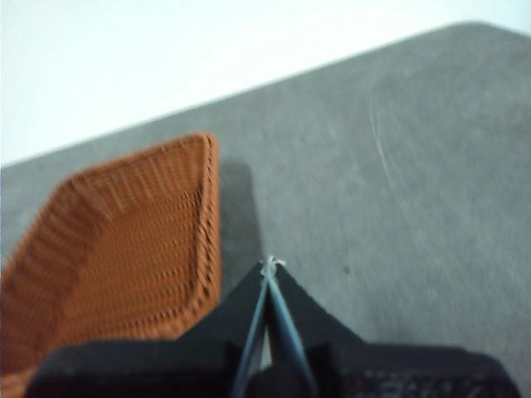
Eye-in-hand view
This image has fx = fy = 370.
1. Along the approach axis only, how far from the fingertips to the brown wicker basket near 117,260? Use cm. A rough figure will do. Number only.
21
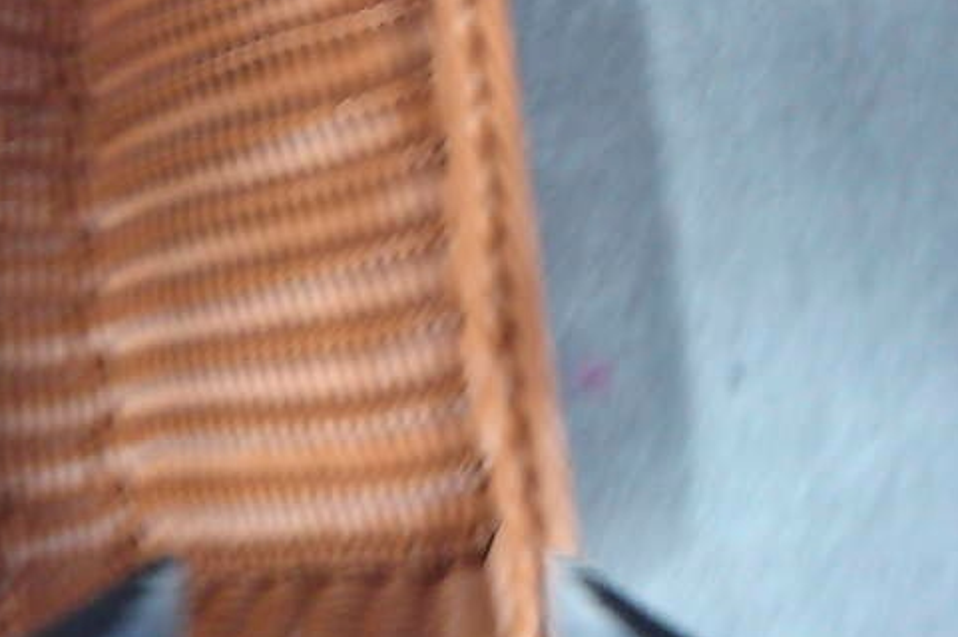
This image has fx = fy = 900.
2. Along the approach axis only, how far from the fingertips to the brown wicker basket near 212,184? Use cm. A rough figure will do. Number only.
18
